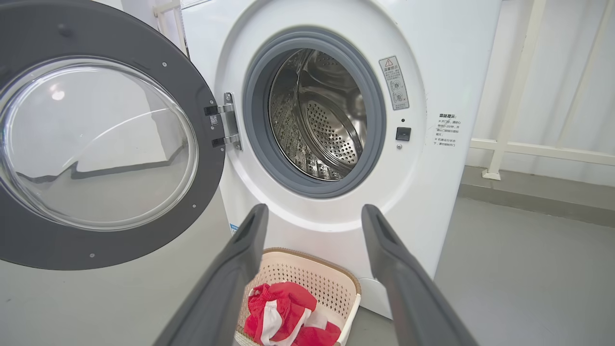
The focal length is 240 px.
From the look of it, the point at [119, 26] is 38.8 centimetres from the camera.
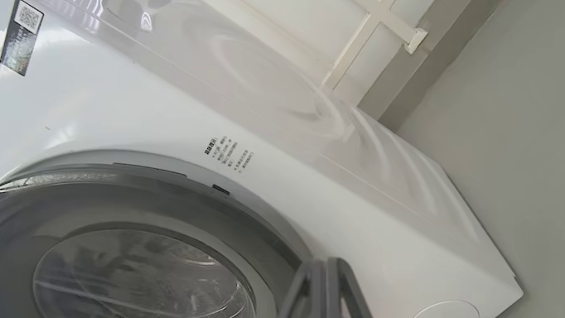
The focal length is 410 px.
From the look of it, the point at [171, 110] is 44.9 centimetres from the camera.
